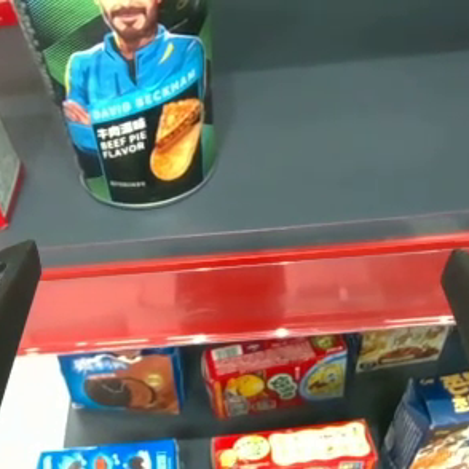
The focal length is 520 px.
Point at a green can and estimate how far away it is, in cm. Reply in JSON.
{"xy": [123, 48], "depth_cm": 18.0}
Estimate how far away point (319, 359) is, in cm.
53.0
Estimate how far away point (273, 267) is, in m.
0.20
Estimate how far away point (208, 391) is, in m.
0.55
